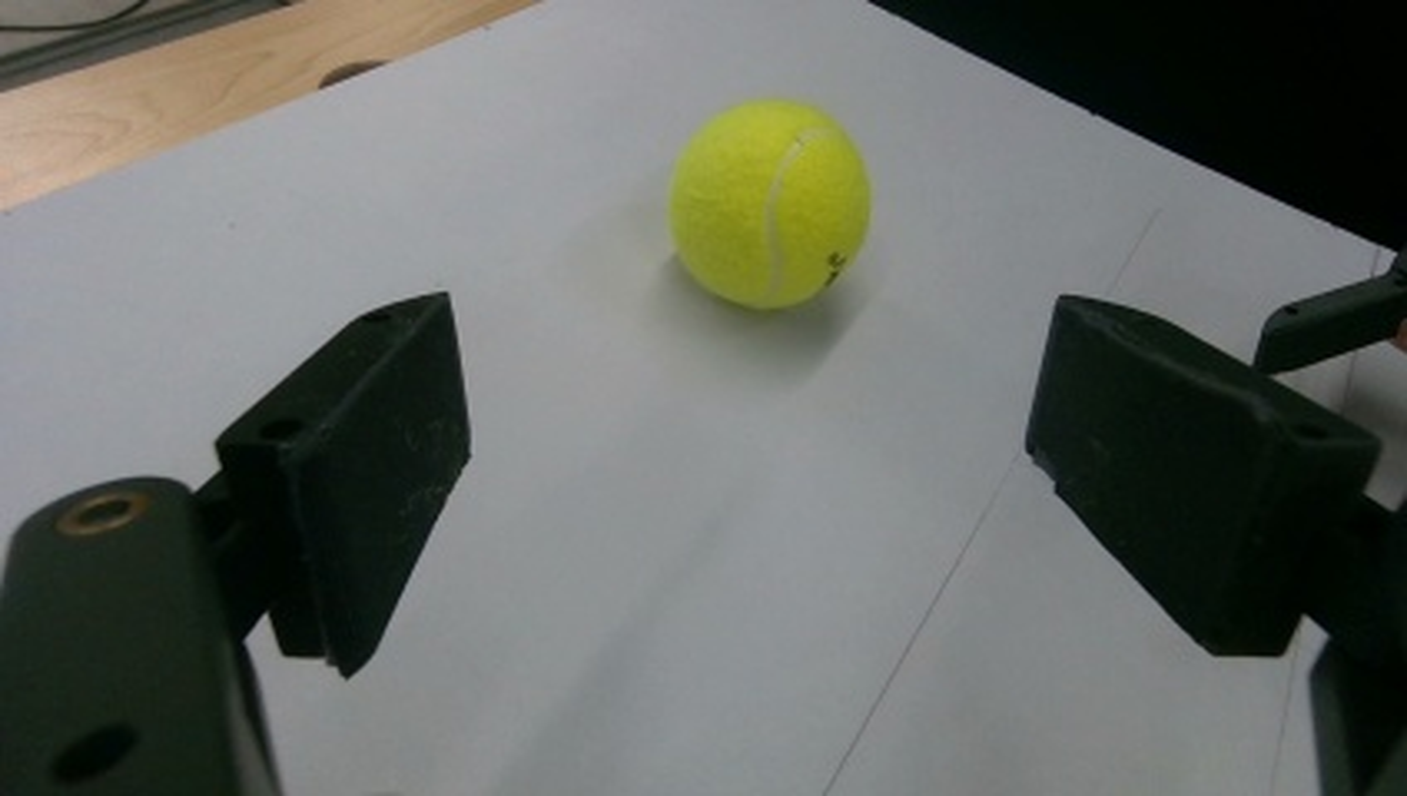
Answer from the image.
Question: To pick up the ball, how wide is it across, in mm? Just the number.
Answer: 61

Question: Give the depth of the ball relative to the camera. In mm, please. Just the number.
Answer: 211

